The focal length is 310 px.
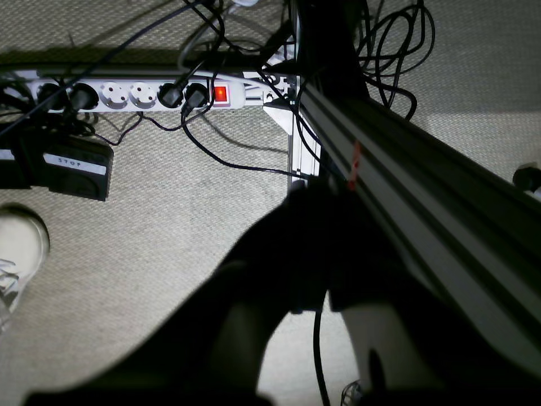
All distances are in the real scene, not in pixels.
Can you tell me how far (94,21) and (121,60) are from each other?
72 millimetres

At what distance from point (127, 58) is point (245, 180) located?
324 mm

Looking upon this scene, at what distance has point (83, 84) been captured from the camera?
57.4cm

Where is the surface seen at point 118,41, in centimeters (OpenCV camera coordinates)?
(-27.8, -30.0, 61.2)

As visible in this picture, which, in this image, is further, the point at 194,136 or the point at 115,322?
the point at 115,322

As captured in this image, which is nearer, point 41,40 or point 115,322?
point 41,40

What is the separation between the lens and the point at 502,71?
651 mm

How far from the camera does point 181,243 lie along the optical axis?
815 mm

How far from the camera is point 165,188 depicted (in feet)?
2.415

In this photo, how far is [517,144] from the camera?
74.3 cm

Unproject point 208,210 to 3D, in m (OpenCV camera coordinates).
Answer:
(-0.144, 0.017, 0.767)

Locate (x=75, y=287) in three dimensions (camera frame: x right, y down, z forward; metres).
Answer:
(-0.506, 0.222, 0.874)

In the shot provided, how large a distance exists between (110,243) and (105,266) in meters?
0.079

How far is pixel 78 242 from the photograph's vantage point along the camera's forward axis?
802 millimetres

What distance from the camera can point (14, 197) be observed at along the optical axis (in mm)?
737

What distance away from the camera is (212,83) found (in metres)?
0.557

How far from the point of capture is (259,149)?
2.277ft

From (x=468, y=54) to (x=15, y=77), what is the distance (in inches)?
34.68

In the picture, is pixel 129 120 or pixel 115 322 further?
pixel 115 322

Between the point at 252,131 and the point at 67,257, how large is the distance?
1.846 feet

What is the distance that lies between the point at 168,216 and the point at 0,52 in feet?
1.389
